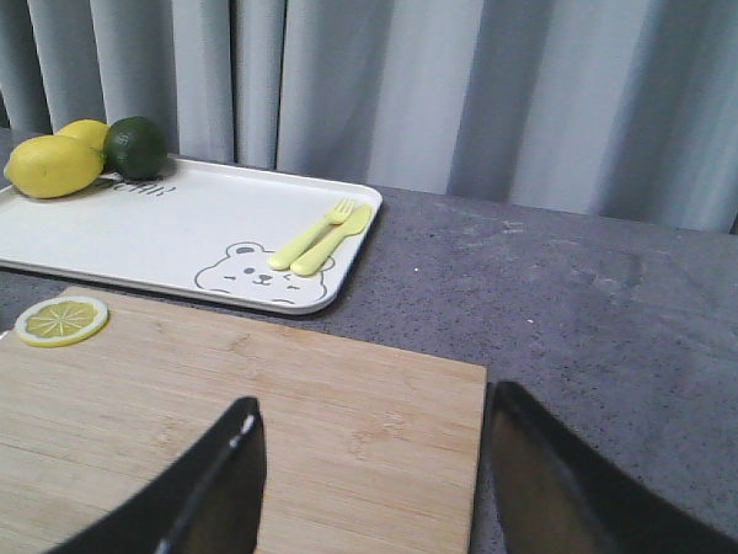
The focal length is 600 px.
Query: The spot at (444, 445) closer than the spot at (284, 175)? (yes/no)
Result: yes
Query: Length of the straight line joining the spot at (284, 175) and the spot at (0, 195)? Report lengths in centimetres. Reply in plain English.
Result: As the crow flies, the spot at (284, 175) to the spot at (0, 195) is 29.1 cm.
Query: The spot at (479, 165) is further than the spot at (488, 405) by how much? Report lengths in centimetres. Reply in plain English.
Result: The depth of the spot at (479, 165) exceeds that of the spot at (488, 405) by 33.0 cm.
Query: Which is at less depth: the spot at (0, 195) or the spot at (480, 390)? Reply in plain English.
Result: Of the spot at (480, 390) and the spot at (0, 195), the one nearer the lens is the spot at (480, 390).
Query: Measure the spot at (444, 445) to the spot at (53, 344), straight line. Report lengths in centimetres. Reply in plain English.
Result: As the crow flies, the spot at (444, 445) to the spot at (53, 344) is 26.7 cm.
